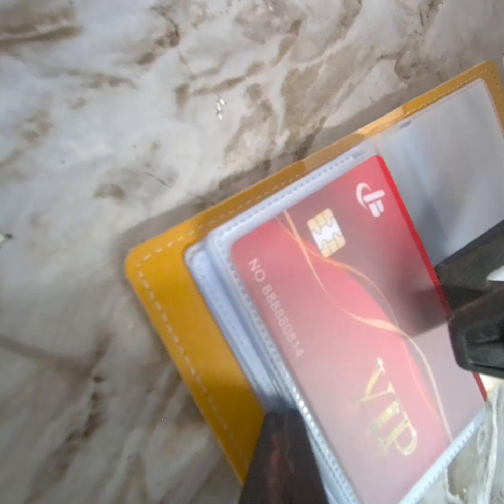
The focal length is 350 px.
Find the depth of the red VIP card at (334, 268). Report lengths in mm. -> 98 millimetres
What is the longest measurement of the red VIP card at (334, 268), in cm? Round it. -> 8 centimetres
